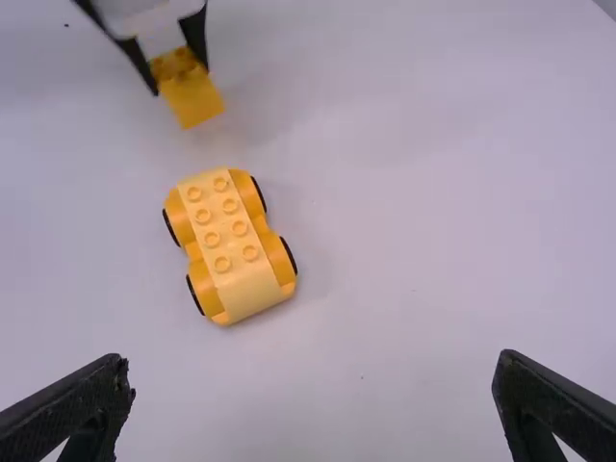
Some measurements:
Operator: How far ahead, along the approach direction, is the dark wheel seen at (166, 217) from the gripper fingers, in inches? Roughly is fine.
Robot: Roughly 5 in.
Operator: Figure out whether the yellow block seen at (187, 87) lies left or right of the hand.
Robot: Should be left.
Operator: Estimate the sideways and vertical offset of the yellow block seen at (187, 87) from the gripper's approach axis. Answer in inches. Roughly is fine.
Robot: Move the gripper 3 in left and 2 in up.
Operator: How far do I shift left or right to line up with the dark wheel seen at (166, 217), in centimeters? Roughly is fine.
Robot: Probably 9 cm left.
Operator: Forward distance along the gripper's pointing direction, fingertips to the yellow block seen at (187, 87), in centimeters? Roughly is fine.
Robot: 19 cm ahead.
